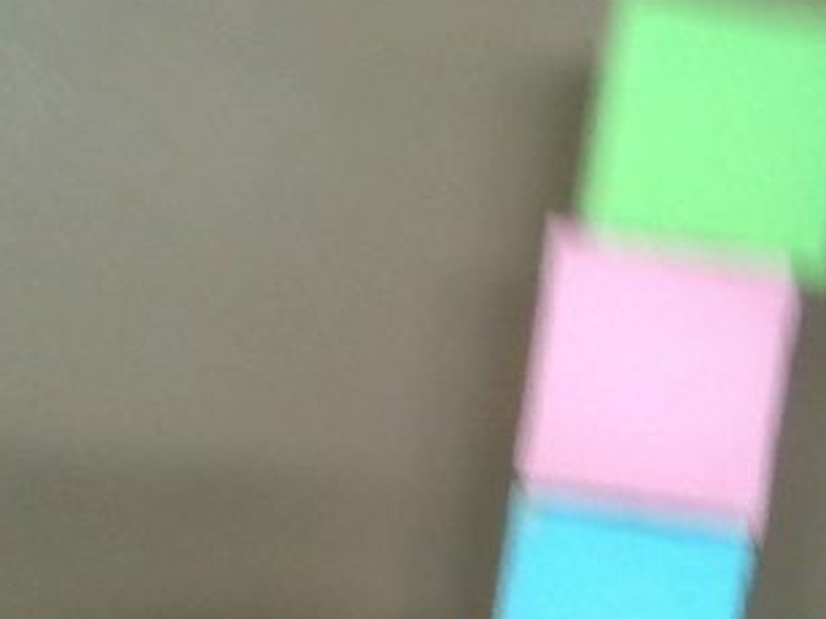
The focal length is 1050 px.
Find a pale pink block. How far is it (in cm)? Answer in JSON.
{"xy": [660, 343], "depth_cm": 25.0}
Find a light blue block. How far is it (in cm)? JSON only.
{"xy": [620, 606], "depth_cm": 25.5}
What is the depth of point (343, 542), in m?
0.31
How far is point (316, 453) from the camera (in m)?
0.31
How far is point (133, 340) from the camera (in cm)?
31.3
